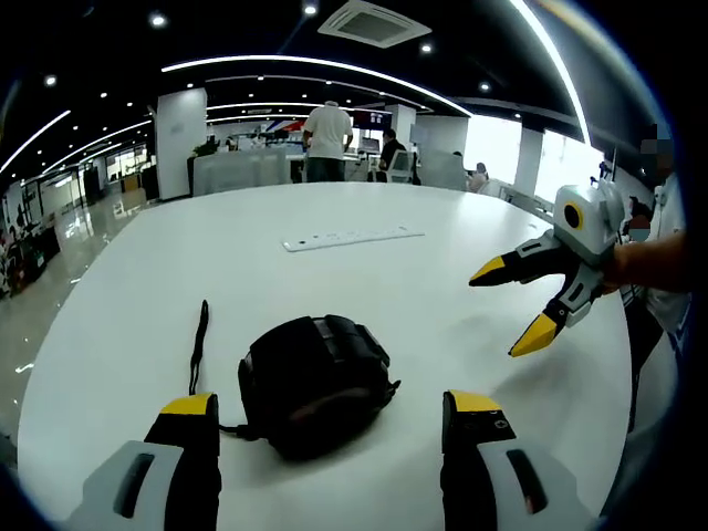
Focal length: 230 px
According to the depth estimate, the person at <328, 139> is 8.5 ft from the camera.
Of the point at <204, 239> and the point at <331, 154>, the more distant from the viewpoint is the point at <331, 154>.
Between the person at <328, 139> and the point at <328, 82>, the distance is 10.5 ft.
